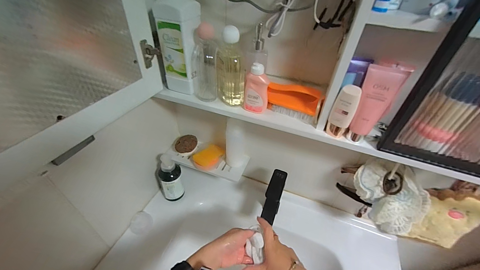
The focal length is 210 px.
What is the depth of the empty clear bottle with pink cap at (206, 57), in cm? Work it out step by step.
Endpoints: (204, 22), (205, 101)
Actual size: about 19.0 cm
Size in the image = sqrt((205 - 204)^2 + (101 - 22)^2) = 79 px
Depth = focal length * actual size / size in the image = 210 * 19.0 / 79 = 50.5 cm
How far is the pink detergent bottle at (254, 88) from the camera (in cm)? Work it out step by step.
Endpoints: (259, 63), (254, 112)
Actual size: about 11.1 cm
Size in the image = sqrt((259 - 254)^2 + (112 - 63)^2) = 49 px
Depth = focal length * actual size / size in the image = 210 * 11.1 / 49 = 47.6 cm
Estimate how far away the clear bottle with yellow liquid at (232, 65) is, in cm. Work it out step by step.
Endpoints: (228, 25), (232, 106)
Actual size: about 18.5 cm
Size in the image = sqrt((232 - 228)^2 + (106 - 25)^2) = 81 px
Depth = focal length * actual size / size in the image = 210 * 18.5 / 81 = 48.0 cm
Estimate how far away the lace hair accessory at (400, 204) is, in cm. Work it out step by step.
Endpoints: (362, 164), (409, 232)
Actual size: about 20.2 cm
Size in the image = sqrt((409 - 362)^2 + (232 - 164)^2) = 83 px
Depth = focal length * actual size / size in the image = 210 * 20.2 / 83 = 51.1 cm
